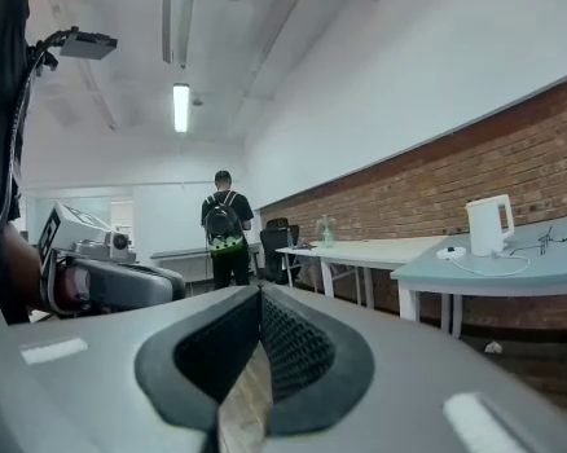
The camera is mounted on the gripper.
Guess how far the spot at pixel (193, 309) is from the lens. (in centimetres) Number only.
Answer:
8.1
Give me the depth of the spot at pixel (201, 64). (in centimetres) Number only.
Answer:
179.8
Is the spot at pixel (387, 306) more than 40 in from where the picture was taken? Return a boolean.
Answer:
True
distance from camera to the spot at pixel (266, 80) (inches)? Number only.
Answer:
91.0
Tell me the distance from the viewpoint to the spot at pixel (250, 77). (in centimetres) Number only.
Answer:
220.9
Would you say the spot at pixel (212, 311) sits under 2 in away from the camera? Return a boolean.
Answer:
False
